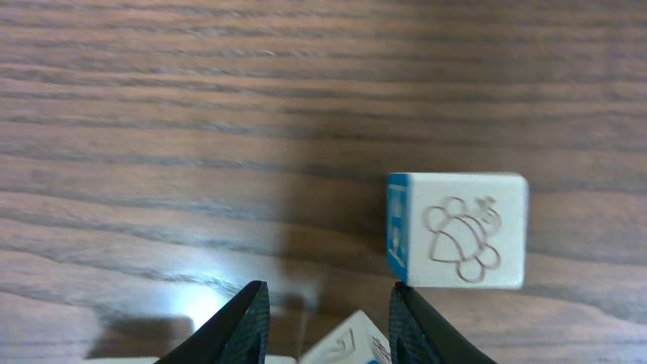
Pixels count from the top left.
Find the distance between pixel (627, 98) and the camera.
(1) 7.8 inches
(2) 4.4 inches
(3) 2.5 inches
(2) 4.4 inches
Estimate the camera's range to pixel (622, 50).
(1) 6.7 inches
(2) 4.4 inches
(2) 4.4 inches
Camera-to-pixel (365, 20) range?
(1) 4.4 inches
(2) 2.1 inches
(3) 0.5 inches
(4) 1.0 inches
(1) 4.4 inches
